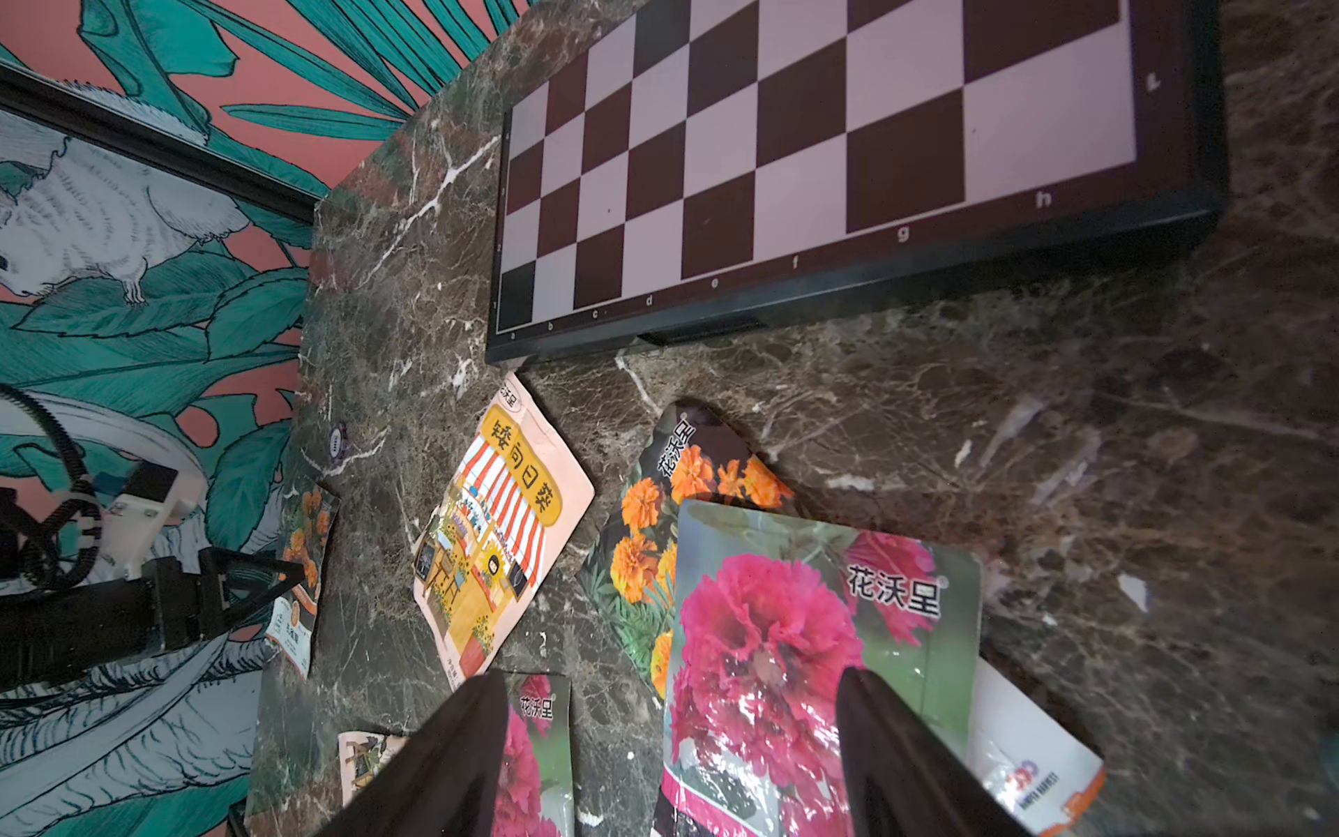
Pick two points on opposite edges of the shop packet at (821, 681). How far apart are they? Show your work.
Real size ≈ 11.1 cm
Opposite edges: (668, 668), (972, 694)
Size in pixels = √((972 − 668)² + (694 − 668)²) = 305 px
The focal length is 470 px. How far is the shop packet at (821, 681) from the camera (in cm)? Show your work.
Distance = focal length × real size ÷ size in pixels = 470 × 11.1 ÷ 305 = 17.1 cm
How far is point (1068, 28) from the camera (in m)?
0.117
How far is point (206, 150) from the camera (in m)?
0.540
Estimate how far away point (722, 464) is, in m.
0.191
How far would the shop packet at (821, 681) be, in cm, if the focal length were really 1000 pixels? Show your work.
Distance = focal length × real size ÷ size in pixels = 1000 × 11.1 ÷ 305 = 36.4 cm
